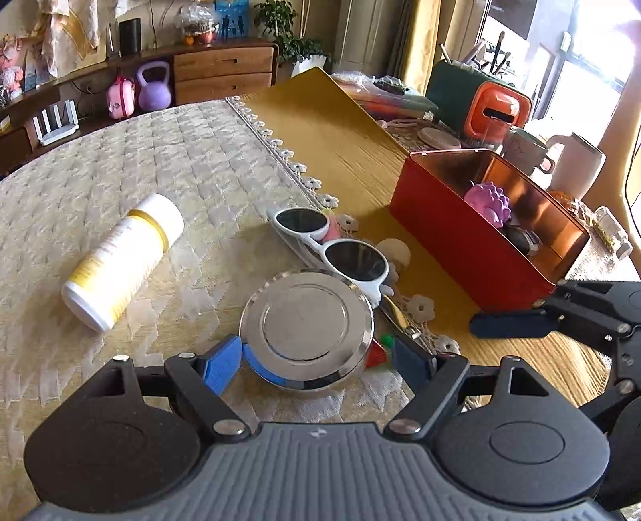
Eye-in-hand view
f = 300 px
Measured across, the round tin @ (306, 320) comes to 74 millimeters.
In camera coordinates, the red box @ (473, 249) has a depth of 219 millimeters.
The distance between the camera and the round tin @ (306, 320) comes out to 161 millimeters.
